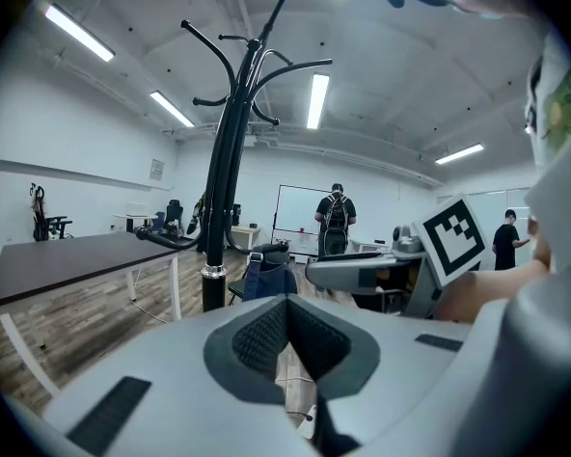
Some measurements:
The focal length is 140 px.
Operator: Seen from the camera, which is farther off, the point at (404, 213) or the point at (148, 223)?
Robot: the point at (404, 213)
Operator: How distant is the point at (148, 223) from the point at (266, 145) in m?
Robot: 3.48 meters
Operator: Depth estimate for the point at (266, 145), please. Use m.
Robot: 3.43 meters
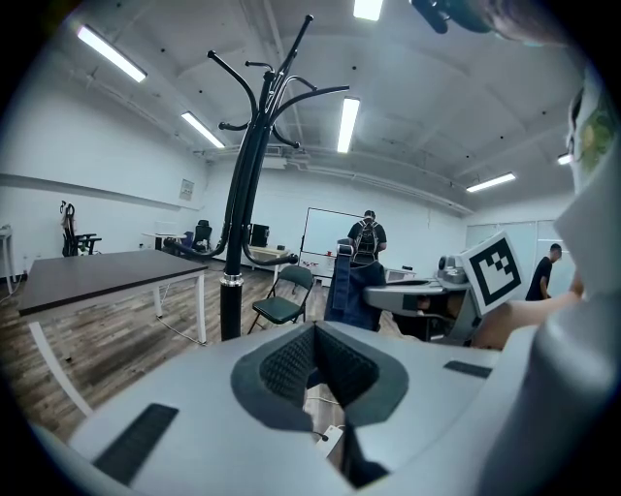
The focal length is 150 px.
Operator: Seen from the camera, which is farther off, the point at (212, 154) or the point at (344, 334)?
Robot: the point at (212, 154)
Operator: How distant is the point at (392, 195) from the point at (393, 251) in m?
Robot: 1.46 meters
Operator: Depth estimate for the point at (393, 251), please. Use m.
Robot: 3.39 meters
